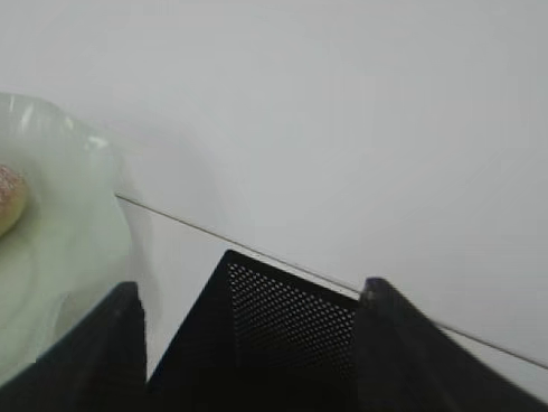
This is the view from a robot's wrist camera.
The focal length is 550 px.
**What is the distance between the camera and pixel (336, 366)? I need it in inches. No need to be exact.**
around 10 inches

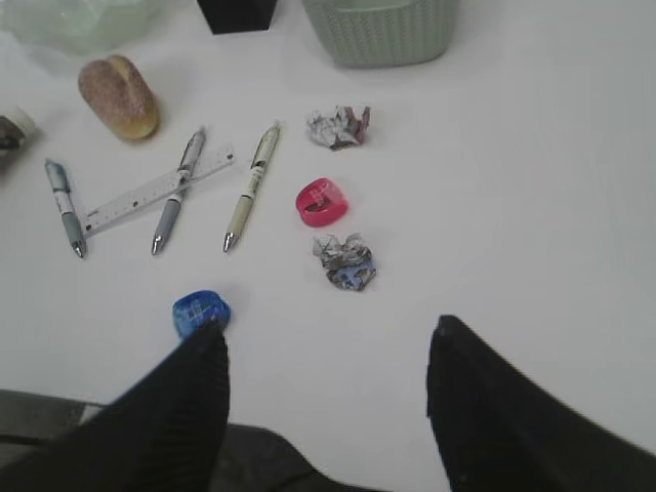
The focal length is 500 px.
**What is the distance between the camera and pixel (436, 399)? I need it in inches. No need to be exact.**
around 4 inches

